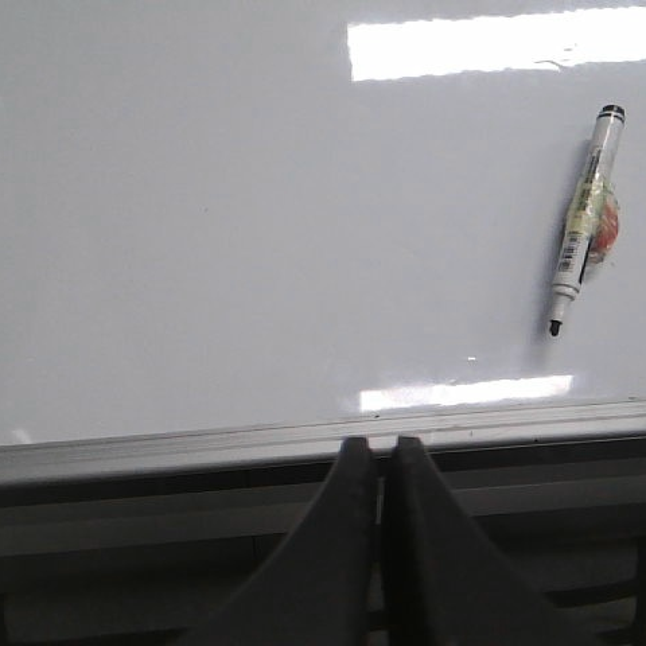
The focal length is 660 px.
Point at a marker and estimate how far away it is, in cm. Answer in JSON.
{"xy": [591, 189], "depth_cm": 35.7}
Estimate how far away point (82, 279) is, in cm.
34.8
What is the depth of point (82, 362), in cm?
33.8
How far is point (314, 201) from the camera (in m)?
0.367
